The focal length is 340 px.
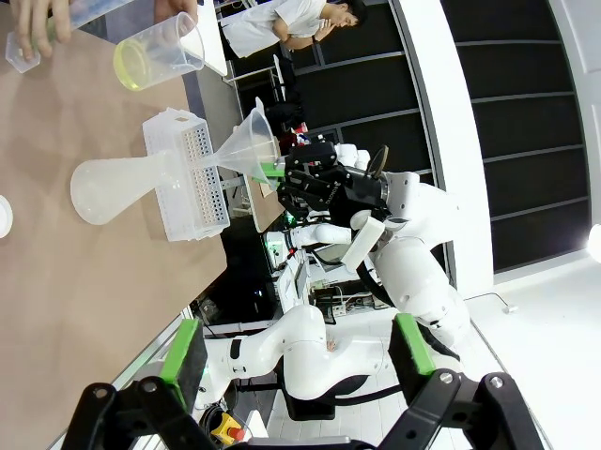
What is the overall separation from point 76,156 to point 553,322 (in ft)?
14.803

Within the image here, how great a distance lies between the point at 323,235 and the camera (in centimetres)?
193.5

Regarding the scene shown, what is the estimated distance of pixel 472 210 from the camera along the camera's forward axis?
4.394 metres

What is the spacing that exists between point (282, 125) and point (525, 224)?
386.1 centimetres

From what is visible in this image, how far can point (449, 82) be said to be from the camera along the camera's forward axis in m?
4.116

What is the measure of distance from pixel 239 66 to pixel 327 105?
1.426 meters

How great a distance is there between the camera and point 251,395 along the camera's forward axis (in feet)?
9.619

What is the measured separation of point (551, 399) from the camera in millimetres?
2177

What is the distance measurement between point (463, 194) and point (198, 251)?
4.416 meters

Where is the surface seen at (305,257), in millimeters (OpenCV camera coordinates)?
(52, 213, 2758)

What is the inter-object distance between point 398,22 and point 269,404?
5.342m

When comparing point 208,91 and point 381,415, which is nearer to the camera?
point 381,415

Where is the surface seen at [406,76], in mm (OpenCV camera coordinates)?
(1571, -2278, 4472)

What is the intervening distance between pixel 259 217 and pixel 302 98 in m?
3.455

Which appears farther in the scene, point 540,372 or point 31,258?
point 540,372

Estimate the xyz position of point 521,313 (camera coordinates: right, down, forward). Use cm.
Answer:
(280.4, 104.0, 355.6)

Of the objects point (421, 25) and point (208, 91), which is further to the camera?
point (421, 25)

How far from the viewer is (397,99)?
4571 millimetres

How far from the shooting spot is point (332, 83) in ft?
15.269

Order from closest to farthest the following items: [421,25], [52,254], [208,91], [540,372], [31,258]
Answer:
[31,258] < [52,254] < [540,372] < [208,91] < [421,25]

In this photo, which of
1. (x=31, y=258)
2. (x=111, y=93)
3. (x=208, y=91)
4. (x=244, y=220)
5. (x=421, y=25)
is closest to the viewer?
(x=31, y=258)

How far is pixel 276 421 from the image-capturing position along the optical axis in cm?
300.1

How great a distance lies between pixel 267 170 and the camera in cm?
43.5
